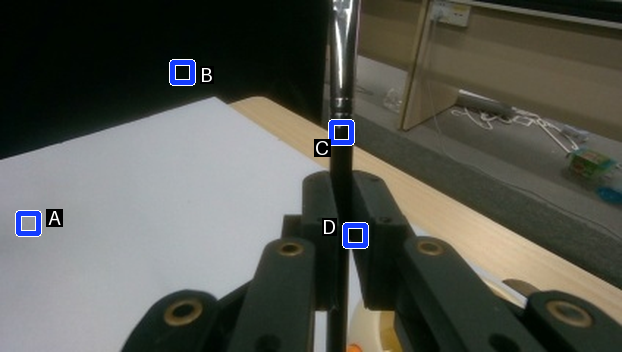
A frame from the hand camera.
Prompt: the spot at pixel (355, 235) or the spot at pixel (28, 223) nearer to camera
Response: The spot at pixel (355, 235).

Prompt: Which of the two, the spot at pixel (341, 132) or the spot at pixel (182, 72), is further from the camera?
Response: The spot at pixel (182, 72).

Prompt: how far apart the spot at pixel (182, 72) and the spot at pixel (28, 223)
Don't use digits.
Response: Thirty-one inches.

